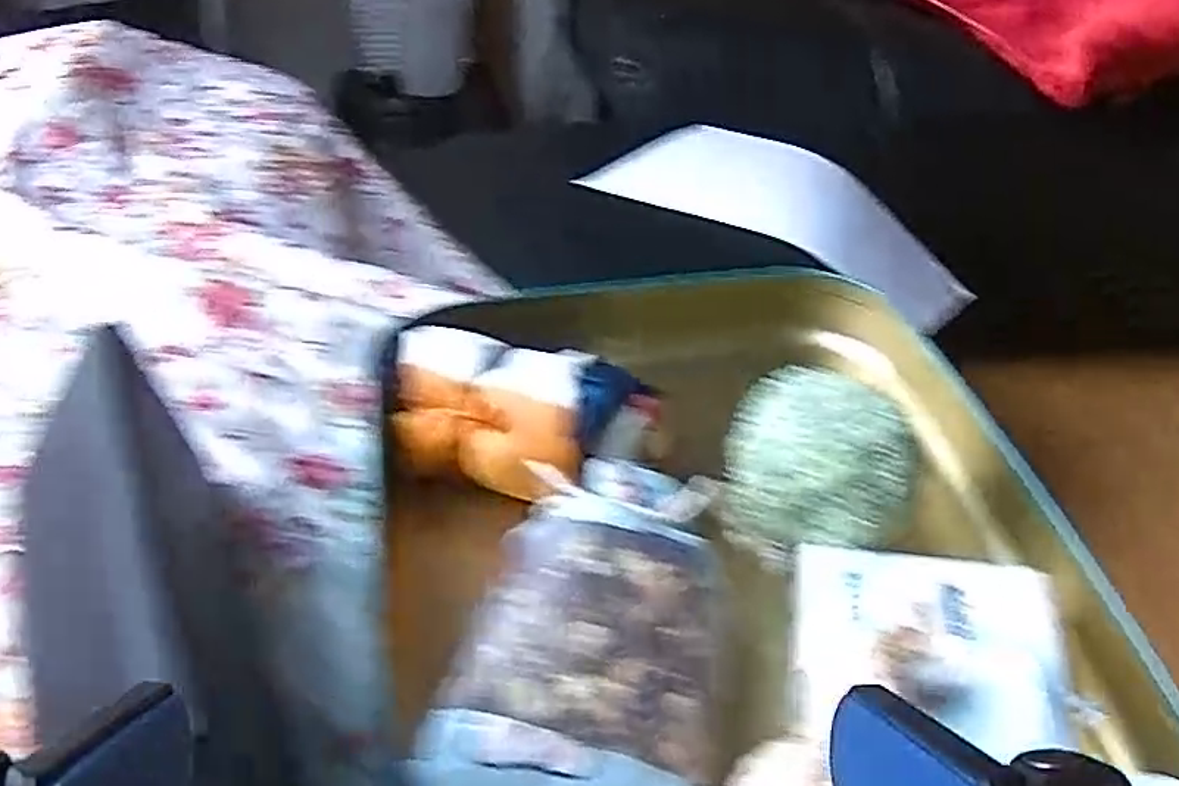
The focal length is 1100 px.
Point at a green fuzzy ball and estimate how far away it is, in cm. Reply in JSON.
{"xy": [823, 454], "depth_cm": 30.9}
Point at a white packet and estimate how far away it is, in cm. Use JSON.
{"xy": [933, 623], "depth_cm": 26.8}
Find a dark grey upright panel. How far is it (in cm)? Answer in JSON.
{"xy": [153, 579], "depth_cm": 21.6}
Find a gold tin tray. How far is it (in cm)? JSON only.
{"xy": [967, 459], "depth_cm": 34.2}
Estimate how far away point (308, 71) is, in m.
1.134
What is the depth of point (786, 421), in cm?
32.1
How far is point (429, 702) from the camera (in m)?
0.278
